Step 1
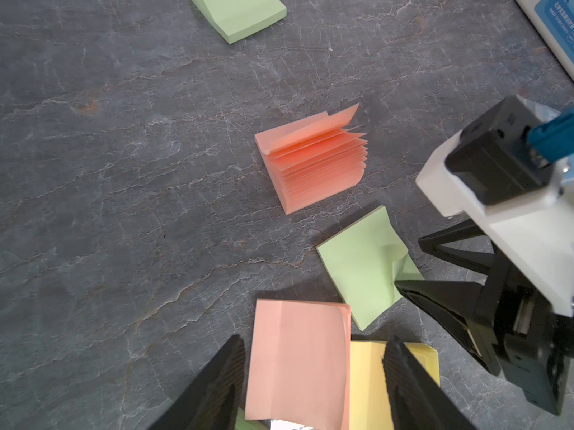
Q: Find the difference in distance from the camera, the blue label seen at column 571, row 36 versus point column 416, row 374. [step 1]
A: 0.216 meters
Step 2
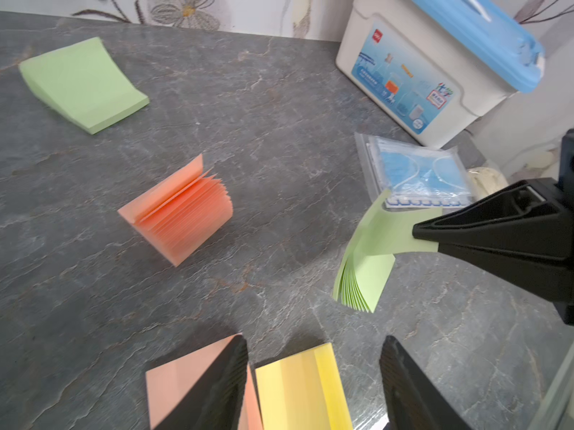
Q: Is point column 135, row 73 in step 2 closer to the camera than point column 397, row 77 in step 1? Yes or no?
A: No
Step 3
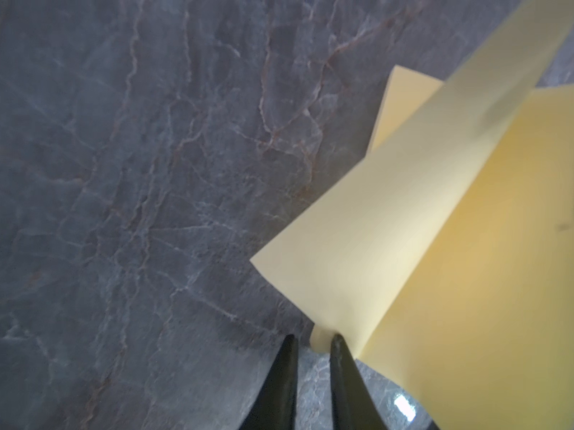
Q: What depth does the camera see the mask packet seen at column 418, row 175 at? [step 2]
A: 0.391 meters
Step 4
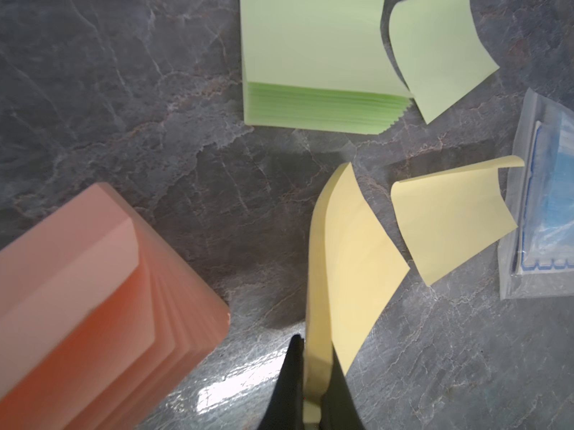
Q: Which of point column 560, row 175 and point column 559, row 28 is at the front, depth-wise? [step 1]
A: Point column 560, row 175
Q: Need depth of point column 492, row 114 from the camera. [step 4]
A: 0.164 meters
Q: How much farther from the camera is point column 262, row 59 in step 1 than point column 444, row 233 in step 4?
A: 0.099 meters
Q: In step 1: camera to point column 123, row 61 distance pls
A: 0.238 meters
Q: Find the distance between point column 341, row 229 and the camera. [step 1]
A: 0.224 meters
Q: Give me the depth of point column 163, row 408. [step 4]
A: 0.120 meters
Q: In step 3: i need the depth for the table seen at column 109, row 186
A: 0.084 meters
